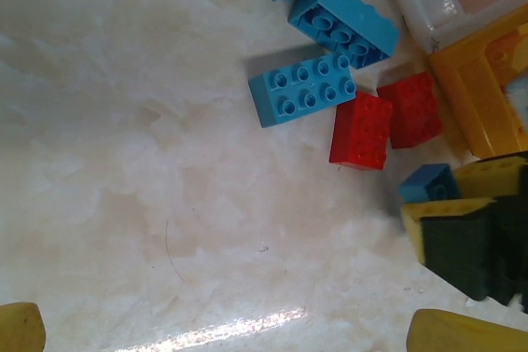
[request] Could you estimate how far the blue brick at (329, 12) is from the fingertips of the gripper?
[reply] roughly 19.6 cm
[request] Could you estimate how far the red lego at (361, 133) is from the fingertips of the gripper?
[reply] roughly 18.9 cm
